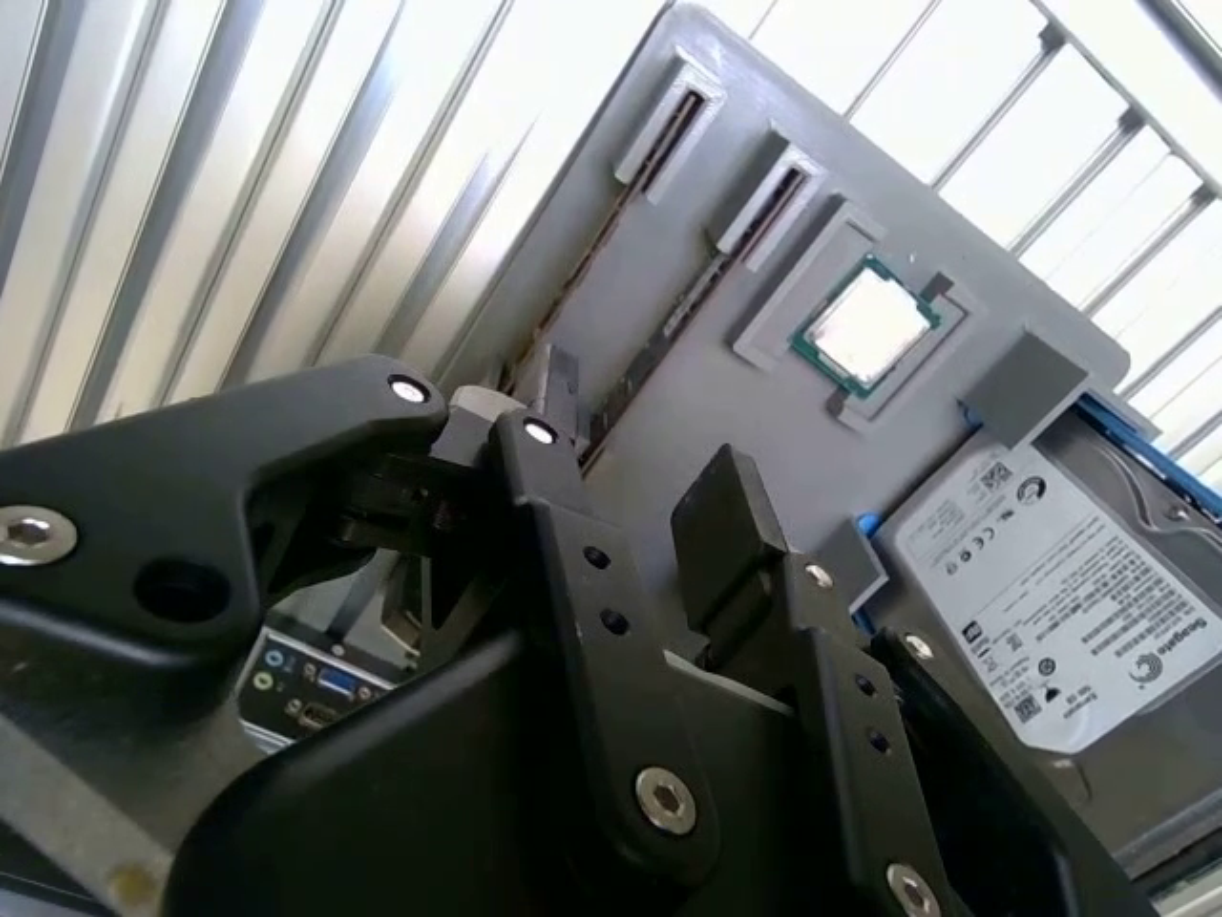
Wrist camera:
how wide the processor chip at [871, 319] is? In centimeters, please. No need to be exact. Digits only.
4

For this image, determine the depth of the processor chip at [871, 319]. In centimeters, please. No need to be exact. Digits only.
25

